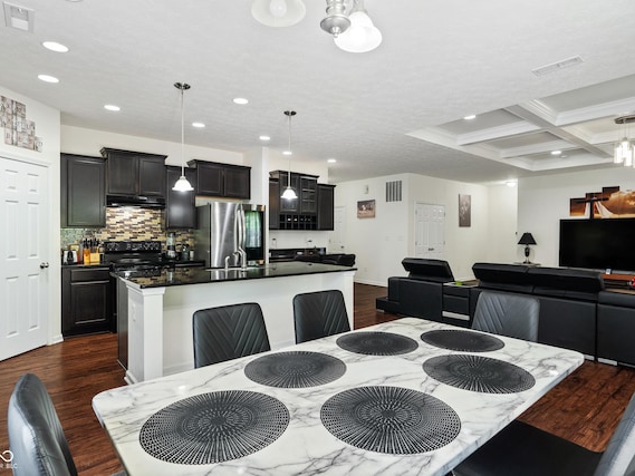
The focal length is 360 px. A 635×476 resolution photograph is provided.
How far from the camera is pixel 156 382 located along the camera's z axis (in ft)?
4.86

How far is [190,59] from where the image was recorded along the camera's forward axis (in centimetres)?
311

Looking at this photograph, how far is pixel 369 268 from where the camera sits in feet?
30.4

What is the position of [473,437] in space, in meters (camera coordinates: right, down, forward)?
(0.47, 0.59, 1.05)

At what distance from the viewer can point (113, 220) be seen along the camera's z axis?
5.52 meters

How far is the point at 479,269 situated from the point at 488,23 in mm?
2720

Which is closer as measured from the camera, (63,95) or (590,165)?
(63,95)

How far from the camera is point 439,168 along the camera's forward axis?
774 cm

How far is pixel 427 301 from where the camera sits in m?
5.14

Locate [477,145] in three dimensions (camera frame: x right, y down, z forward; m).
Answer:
(2.86, -1.66, 6.32)

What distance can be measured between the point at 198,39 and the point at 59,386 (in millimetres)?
3133

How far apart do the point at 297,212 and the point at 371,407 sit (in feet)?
19.8

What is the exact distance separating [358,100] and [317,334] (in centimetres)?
269

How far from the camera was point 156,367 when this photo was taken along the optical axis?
3.02 m

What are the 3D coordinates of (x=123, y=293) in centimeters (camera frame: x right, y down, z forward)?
(-191, 55, 364)

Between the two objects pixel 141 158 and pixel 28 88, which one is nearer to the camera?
pixel 28 88

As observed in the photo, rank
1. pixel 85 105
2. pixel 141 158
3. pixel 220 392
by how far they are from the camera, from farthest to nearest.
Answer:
1. pixel 141 158
2. pixel 85 105
3. pixel 220 392

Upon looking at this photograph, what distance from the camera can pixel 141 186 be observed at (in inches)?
215

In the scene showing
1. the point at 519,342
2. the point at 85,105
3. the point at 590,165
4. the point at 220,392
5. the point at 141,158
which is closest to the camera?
the point at 220,392

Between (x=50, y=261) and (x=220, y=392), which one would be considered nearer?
(x=220, y=392)

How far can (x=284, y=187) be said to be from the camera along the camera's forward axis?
6.96 m

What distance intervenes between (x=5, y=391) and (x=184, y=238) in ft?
11.0

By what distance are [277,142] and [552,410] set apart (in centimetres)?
486
